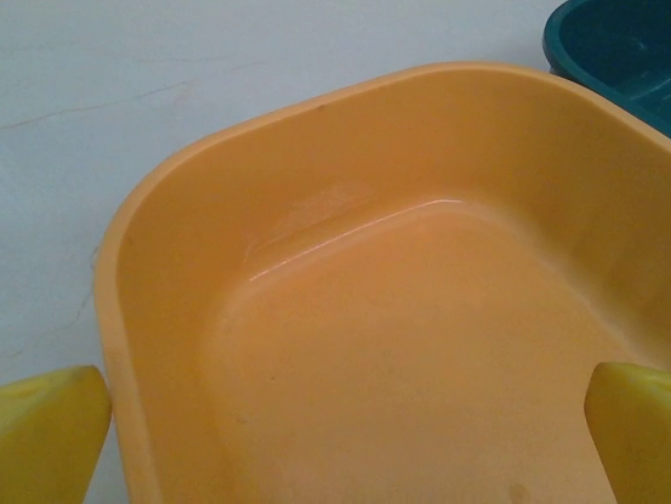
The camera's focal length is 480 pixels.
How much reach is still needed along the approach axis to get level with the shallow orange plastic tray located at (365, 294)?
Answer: 80 mm
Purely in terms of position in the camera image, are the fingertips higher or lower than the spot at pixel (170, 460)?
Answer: higher
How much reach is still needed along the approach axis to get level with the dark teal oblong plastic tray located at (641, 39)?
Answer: 181 mm
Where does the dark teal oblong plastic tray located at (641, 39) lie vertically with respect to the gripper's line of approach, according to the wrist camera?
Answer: up by 47 mm
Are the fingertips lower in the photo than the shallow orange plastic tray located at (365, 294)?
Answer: yes
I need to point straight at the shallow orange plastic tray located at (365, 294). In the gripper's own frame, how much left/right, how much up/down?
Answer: right by 8 mm / down by 34 mm
